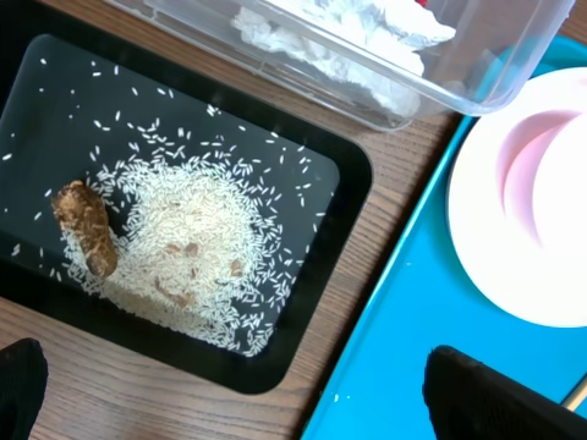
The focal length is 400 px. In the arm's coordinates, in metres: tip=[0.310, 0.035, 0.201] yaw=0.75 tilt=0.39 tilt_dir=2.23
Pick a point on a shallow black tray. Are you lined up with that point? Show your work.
Shallow black tray: at (28, 122)
Where the gripper would land: (224, 247)
Offset right in the picture ≈ -0.143 m
Offset up in the picture ≈ 0.090 m
Picture right, in the arm's axes = (cos(yaw), sin(yaw)) = (cos(0.75), sin(0.75)) = (0.732, 0.682)
Picture up, in the arm's axes = (-sin(yaw), cos(yaw)) = (-0.682, 0.732)
Move = offset right × picture right + offset up × picture up = -0.143 × (0.732, 0.682) + 0.090 × (-0.682, 0.732) = (-0.166, -0.032) m
Target = tip + move = (0.310, 0.035) + (-0.166, -0.032) = (0.144, 0.003) m
Distance to move = √((-0.166)² + (-0.032)²) = 0.169 m
Lined up (within 0.02 m)? 0.169 ≥ 0.02, so no
